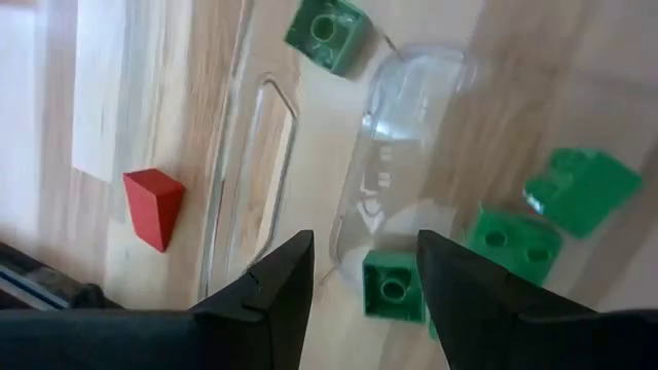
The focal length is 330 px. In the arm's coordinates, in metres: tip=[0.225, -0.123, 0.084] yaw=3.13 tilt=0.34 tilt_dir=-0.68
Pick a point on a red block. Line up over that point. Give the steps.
Red block: at (154, 190)
Going straight down, the gripper lands at: (391, 200)
Offset right in the image ~ -0.154 m
Offset up in the image ~ 0.002 m
Image right, in the arm's axes = (cos(yaw), sin(yaw)) = (cos(3.13), sin(3.13)) = (-1.000, 0.012)
Image up, in the arm's axes = (-sin(yaw), cos(yaw)) = (-0.012, -1.000)
Move = offset right * image right + offset up * image up = -0.154 * (-1.000, 0.012) + 0.002 * (-0.012, -1.000) = (0.154, -0.004) m
Goal = tip + move = (0.225, -0.123) + (0.154, -0.004) = (0.379, -0.127) m
Distance to move = sqrt(0.154**2 + (-0.004)**2) = 0.154 m
Lined up before moving (within 0.02 m)? 0.154 >= 0.02, so no
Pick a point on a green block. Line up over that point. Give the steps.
Green block: at (586, 183)
Going straight down, the gripper lands at: (391, 200)
Offset right in the image ~ 0.081 m
Offset up in the image ~ 0.018 m
Image right, in the arm's axes = (cos(yaw), sin(yaw)) = (cos(3.13), sin(3.13)) = (-1.000, 0.012)
Image up, in the arm's axes = (-sin(yaw), cos(yaw)) = (-0.012, -1.000)
Move = offset right * image right + offset up * image up = 0.081 * (-1.000, 0.012) + 0.018 * (-0.012, -1.000) = (-0.081, -0.017) m
Goal = tip + move = (0.225, -0.123) + (-0.081, -0.017) = (0.144, -0.140) m
Distance to move = sqrt((-0.081)**2 + (-0.017)**2) = 0.083 m
Lined up before moving (within 0.02 m)? 0.083 >= 0.02, so no
